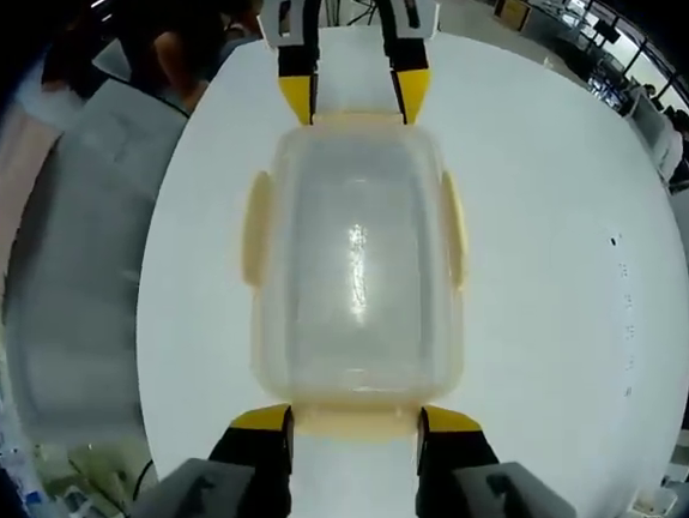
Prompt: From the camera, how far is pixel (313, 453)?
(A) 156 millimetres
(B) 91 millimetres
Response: (A) 156 millimetres

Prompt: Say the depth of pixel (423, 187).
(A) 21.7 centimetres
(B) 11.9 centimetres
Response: (A) 21.7 centimetres

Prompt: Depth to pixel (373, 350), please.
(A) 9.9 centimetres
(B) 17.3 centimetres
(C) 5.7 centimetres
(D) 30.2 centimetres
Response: (B) 17.3 centimetres

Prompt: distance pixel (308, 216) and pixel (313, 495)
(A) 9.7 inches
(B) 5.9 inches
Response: (A) 9.7 inches

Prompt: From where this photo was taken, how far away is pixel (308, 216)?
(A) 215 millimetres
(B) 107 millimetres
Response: (A) 215 millimetres

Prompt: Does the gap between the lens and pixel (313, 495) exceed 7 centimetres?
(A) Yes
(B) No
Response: (A) Yes

